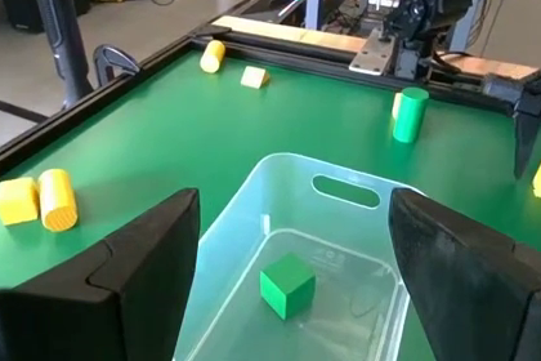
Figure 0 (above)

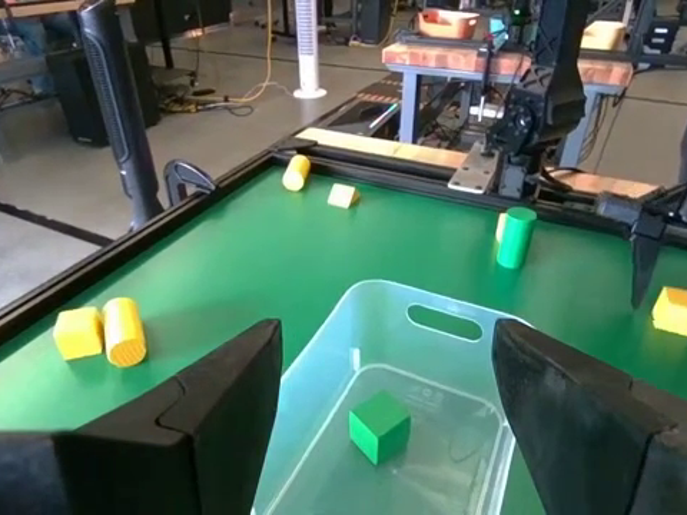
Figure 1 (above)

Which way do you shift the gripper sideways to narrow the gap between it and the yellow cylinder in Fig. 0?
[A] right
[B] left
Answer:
B
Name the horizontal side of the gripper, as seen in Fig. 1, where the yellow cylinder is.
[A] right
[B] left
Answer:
B
